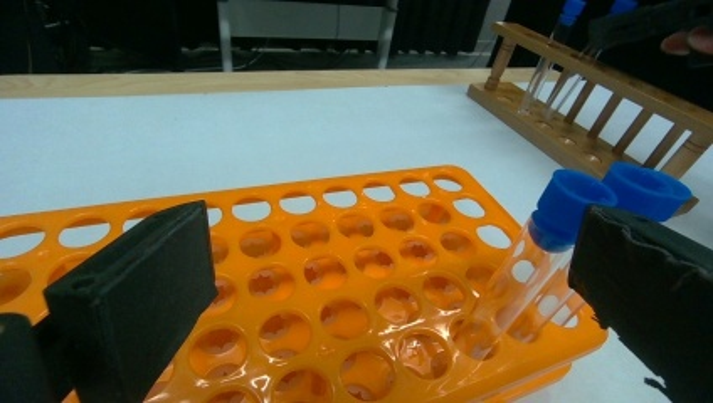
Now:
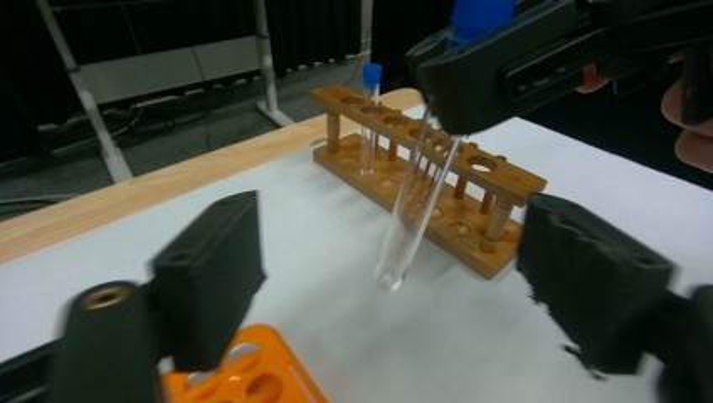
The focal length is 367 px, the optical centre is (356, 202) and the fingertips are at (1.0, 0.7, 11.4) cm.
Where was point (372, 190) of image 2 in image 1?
[528, 127]
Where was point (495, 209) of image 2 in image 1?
[679, 153]
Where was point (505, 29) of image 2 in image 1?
out of view
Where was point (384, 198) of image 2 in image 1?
[540, 136]
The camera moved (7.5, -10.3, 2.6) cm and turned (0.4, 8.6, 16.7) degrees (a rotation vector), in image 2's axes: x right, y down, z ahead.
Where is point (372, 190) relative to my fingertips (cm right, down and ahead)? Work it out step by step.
In image 1: (528, 127)
Lens distortion: small
With the camera's turn undone = (528, 127) rotated by (-0.4, -8.6, -16.7) degrees = (439, 97)
Shift in y = 97 - 190 = -93 px
Pixels from centre = 97 - 202 = -105 px
Depth = (focal length * move down - pixels from centre * move ahead) / shift = (367 * (-10.3) - (-105) * 2.6) / (-93) = (-3780.1 - (-273)) / (-93) = -3507.1 / (-93) = 37.7 cm
Right of the camera = (x - centre x) * depth / focal length = (372 - 356) * 37.7 / 367 = 1.6 cm
Down from the camera = (y - centre y) * depth / focal length = (190 - 202) * 37.7 / 367 = -1.2 cm
Offset = (right, down, depth) - fingertips = (1.6, -1.2, 37.7) - (1.0, 0.7, 11.4) = (0.6, -1.9, 26.3) cm
Between the fingers? no
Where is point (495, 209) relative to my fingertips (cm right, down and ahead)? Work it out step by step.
In image 1: (679, 153)
Lens distortion: small
With the camera's turn undone = (679, 153) rotated by (-0.4, -8.6, -16.7) degrees = (569, 87)
Shift in y = 87 - 209 = -122 px
Pixels from centre = 87 - 202 = -115 px
Depth = (focal length * move down - pixels from centre * move ahead) / shift = (367 * (-10.3) - (-115) * 2.6) / (-122) = (-3780.1 - (-299)) / (-122) = -3481.1 / (-122) = 28.5 cm
Right of the camera = (x - centre x) * depth / focal length = (495 - 356) * 28.5 / 367 = 10.8 cm
Down from the camera = (y - centre y) * depth / focal length = (209 - 202) * 28.5 / 367 = 0.5 cm
Offset = (right, down, depth) - fingertips = (10.8, 0.5, 28.5) - (1.0, 0.7, 11.4) = (9.8, -0.2, 17.1) cm
Between the fingers? no
